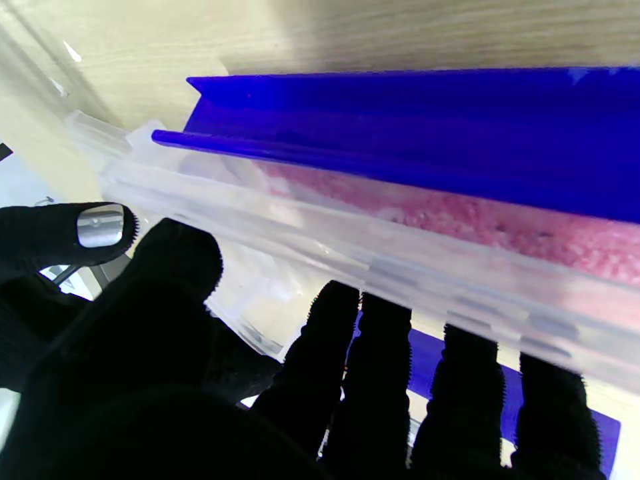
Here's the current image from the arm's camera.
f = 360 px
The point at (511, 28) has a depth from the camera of 0.08 m.
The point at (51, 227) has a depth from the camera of 0.12 m.
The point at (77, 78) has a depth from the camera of 0.22 m.
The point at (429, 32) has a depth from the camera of 0.09 m.
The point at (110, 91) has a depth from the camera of 0.21 m.
